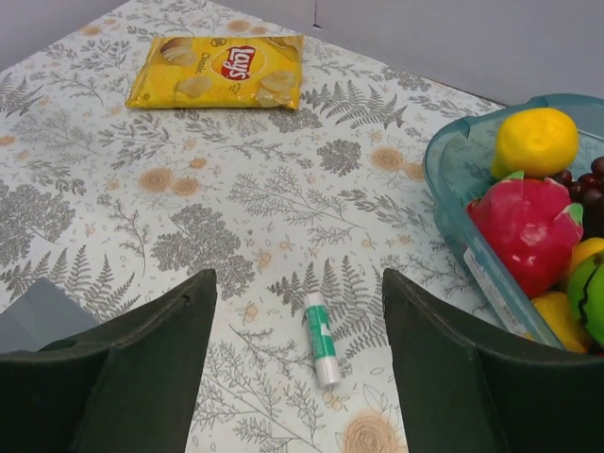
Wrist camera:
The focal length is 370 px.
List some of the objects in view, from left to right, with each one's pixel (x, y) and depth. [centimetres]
gray flat square: [43, 315]; 36.2 cm
yellow chip bag: [177, 72]; 53.4 cm
green and white marker: [327, 365]; 31.6 cm
teal plastic basket: [458, 159]; 39.6 cm
red dragon fruit: [534, 226]; 30.5 cm
yellow fruit: [540, 142]; 35.3 cm
yellow fruit: [554, 307]; 30.0 cm
yellow fruit: [590, 246]; 31.6 cm

